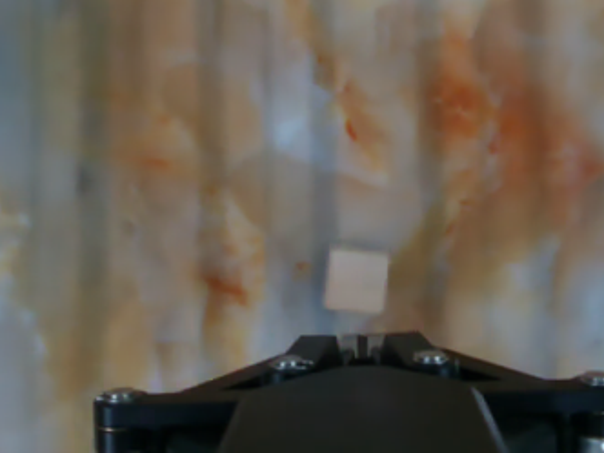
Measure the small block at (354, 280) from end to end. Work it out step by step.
Actual size ≈ 2.2 cm
Opposite edges: (326, 278), (386, 284)
Apparent size = √((386 - 326)² + (284 - 278)²) = 60 px
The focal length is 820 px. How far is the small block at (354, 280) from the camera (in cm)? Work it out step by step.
Distance = focal length · actual size / apparent size = 820 · 2.2 / 60 = 30.1 cm
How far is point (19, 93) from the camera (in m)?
0.289
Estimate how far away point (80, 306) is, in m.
0.286
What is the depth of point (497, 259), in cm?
30.3
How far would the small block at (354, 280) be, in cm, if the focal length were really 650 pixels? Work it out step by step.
Distance = focal length · actual size / apparent size = 650 · 2.2 / 60 = 23.8 cm
